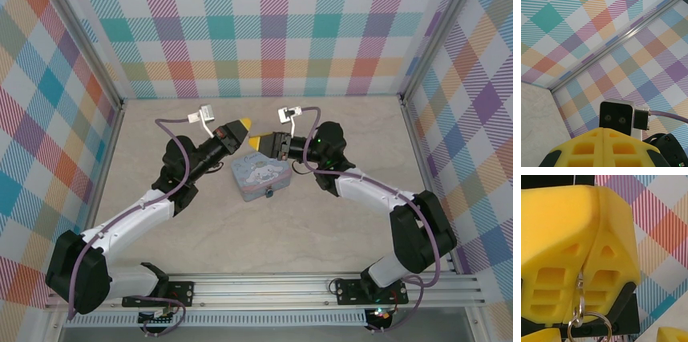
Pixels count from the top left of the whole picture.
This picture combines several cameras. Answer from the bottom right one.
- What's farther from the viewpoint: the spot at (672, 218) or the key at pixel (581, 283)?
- The spot at (672, 218)
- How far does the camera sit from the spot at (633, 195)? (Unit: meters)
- 0.644 m
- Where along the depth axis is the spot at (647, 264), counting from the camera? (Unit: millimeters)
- 704 mm
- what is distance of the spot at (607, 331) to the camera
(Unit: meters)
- 0.140 m
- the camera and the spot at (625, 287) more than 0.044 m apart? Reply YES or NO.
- YES
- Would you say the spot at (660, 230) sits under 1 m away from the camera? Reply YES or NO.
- YES
